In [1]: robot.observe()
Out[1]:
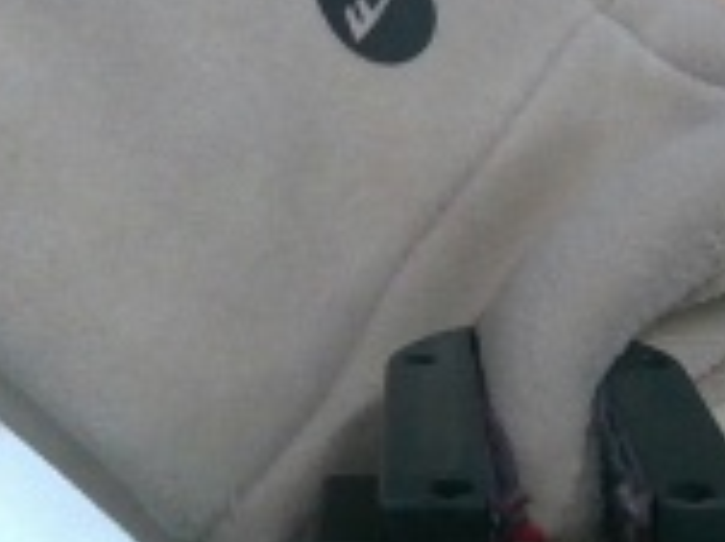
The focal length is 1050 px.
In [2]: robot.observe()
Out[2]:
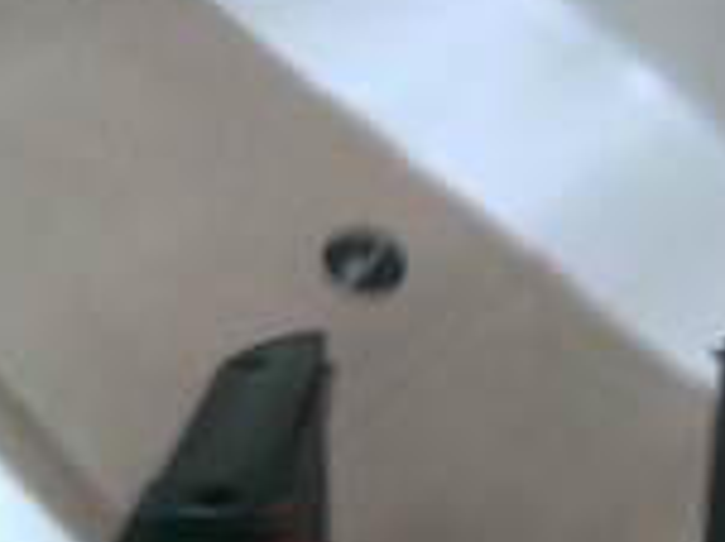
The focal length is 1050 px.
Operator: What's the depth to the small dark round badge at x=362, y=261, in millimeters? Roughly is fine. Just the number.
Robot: 189
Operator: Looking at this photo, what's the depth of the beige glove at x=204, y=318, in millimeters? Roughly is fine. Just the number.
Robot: 178
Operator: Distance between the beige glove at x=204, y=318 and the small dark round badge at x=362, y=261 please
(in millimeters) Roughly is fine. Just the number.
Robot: 30
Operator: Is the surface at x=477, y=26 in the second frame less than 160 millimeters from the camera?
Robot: No.
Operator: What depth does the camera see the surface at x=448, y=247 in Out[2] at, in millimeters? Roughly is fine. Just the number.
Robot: 193
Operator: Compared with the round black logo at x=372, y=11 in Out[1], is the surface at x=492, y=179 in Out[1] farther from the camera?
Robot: No.
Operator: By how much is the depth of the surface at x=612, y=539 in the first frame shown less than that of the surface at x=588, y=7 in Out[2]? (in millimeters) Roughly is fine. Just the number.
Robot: 152
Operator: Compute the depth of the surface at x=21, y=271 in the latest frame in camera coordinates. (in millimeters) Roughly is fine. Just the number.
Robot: 182
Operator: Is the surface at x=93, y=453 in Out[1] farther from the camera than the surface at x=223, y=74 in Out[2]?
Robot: No.
